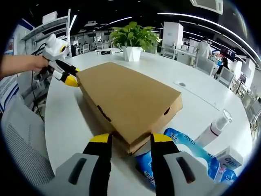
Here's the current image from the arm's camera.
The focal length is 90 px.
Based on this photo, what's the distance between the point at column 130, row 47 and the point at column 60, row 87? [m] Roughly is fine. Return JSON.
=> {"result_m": 0.54}
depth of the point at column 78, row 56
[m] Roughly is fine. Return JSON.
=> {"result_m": 1.12}
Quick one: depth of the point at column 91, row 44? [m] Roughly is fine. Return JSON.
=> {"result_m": 5.05}
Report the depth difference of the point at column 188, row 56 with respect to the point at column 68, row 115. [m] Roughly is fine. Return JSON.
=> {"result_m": 1.99}
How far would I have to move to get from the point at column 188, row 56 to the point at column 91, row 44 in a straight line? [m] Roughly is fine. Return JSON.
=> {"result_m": 6.15}
